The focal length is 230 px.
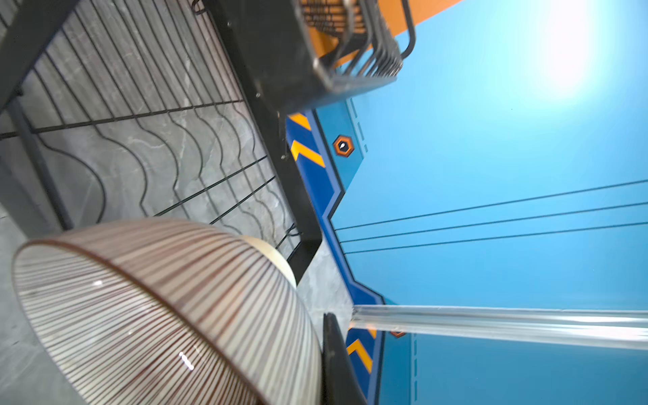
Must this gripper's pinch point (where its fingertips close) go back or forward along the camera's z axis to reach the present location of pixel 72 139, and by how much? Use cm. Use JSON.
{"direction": "forward", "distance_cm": 10.3}

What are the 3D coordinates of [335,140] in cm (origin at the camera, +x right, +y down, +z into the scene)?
(4.1, -11.1, 48.4)

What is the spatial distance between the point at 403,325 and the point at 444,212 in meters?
0.313

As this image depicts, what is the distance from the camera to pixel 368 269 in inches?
23.85

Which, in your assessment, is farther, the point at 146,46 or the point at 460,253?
the point at 460,253

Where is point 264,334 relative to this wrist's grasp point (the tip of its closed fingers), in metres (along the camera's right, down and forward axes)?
(-0.012, -0.019, -0.039)

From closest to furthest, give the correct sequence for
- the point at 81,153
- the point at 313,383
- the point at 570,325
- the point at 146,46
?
the point at 313,383, the point at 81,153, the point at 146,46, the point at 570,325

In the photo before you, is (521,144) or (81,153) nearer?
(81,153)

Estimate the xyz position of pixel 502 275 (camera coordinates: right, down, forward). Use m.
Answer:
(0.397, 0.159, 0.484)

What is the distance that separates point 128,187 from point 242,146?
162 millimetres

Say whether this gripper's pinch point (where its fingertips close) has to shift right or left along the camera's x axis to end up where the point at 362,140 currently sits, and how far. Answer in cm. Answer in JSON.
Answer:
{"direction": "right", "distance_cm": 9.6}

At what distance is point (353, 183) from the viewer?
51.3 cm

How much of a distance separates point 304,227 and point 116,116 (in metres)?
0.299

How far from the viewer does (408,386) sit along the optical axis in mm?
489

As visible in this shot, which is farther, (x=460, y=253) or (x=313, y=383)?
(x=460, y=253)

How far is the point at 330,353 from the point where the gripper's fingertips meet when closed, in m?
0.025

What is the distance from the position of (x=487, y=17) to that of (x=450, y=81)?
0.274ft

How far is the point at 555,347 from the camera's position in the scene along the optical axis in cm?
45.0

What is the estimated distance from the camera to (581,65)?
1.040 feet

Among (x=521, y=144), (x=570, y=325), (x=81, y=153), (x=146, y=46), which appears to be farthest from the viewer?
(x=570, y=325)

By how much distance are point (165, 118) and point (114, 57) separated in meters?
0.067

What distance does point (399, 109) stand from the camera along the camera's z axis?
417 mm

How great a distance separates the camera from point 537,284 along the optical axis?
0.465 metres

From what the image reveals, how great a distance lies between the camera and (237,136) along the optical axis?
35.1cm

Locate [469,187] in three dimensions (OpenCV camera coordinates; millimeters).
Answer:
(292, -15, 431)

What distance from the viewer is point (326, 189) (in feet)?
1.784

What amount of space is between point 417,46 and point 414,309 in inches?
22.20
